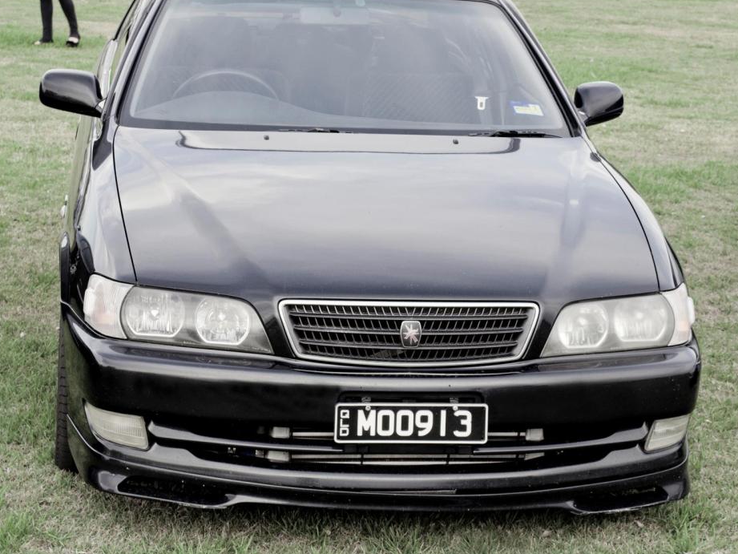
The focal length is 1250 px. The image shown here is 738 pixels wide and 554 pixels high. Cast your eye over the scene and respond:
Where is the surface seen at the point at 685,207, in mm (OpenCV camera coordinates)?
(1894, -418, 7559)

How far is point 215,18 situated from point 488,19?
41.9 inches

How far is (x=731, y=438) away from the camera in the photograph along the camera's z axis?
14.0 ft

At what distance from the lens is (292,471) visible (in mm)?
3262

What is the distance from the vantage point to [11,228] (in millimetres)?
6424

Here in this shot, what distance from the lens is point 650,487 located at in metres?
3.48

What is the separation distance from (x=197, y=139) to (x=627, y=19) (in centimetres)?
1409

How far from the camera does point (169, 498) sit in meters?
3.31

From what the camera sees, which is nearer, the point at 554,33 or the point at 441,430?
the point at 441,430

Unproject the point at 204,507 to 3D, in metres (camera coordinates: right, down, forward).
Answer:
(-0.44, 0.62, 3.35)

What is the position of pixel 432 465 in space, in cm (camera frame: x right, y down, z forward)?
(17, 49, 329)

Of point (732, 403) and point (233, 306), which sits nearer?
point (233, 306)

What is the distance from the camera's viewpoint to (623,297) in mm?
3395

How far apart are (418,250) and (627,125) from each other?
6.95 m

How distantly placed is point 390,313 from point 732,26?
15221mm

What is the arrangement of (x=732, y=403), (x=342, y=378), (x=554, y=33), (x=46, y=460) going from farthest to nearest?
(x=554, y=33)
(x=732, y=403)
(x=46, y=460)
(x=342, y=378)

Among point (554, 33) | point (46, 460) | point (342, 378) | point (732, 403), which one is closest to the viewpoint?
point (342, 378)

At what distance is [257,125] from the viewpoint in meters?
4.33

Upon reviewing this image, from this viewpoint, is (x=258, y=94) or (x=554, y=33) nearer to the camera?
(x=258, y=94)

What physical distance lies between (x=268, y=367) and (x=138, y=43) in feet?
6.18

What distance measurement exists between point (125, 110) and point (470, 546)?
1.95 metres

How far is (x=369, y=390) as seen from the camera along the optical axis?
315cm

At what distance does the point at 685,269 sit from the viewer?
636cm
